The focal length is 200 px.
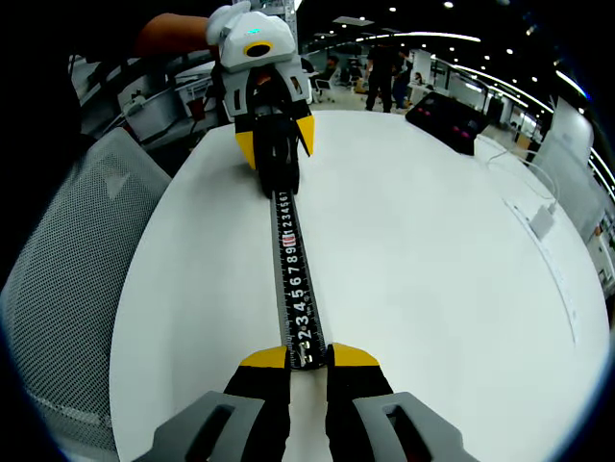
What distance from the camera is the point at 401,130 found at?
0.37 metres

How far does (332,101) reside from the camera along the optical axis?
9.456 feet

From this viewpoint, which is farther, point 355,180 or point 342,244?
point 355,180

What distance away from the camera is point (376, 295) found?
0.488ft

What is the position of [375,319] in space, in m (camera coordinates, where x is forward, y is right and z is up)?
(0.137, 0.048, -0.054)

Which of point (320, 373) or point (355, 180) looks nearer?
point (320, 373)

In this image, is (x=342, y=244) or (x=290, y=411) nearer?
(x=290, y=411)

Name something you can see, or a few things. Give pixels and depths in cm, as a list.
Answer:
- case (280, 164): 20.6 cm

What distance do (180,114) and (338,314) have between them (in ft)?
5.31

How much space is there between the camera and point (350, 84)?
347.6 cm

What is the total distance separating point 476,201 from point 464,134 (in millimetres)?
241

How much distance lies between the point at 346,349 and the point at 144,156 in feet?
1.34

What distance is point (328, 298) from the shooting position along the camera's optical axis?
0.490ft

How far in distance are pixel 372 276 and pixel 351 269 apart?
0.02 m

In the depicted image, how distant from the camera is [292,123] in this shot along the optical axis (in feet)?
0.67

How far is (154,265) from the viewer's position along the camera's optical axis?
17.6 cm

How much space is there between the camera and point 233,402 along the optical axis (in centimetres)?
4.8

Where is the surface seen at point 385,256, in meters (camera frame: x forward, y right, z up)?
(0.170, 0.067, -0.009)
